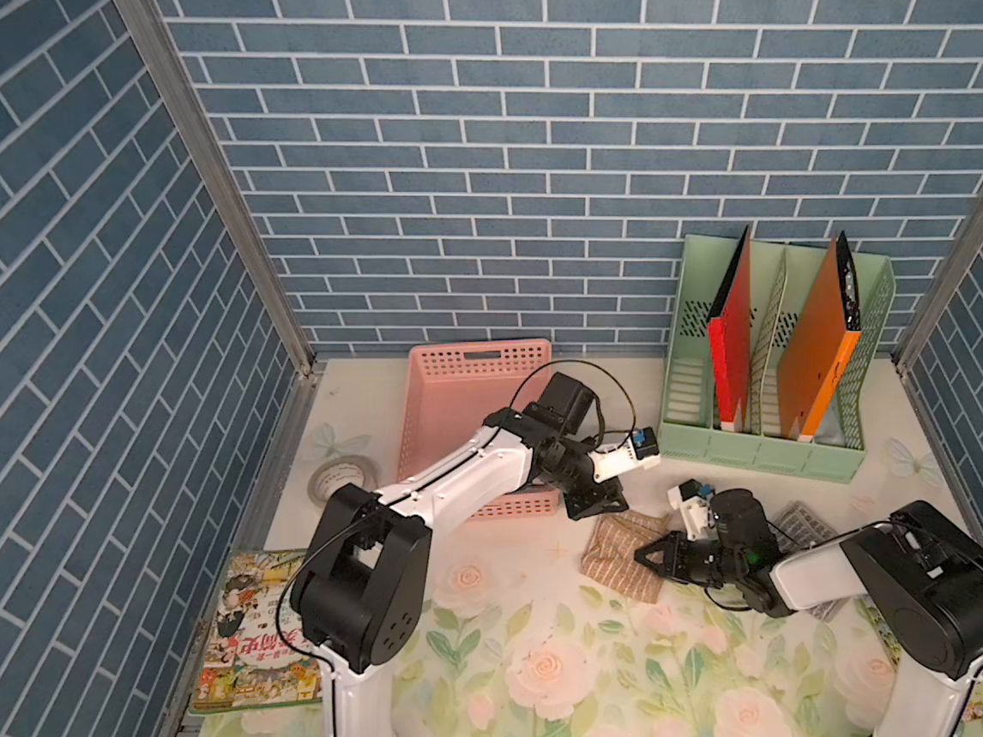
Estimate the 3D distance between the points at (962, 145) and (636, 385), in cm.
62.7
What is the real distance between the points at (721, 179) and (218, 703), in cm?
102.3
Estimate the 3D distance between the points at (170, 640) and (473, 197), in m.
0.78
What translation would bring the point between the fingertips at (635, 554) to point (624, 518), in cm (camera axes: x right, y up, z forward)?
-1.3, 4.9, 3.4
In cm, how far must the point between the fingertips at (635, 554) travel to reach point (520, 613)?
19.0
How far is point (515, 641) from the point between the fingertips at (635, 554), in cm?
21.6
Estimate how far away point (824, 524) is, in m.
0.99
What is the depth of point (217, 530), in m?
0.99
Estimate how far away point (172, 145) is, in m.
0.88
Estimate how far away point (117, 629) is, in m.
0.76
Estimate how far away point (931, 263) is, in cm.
111.7
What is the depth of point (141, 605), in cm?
80.9
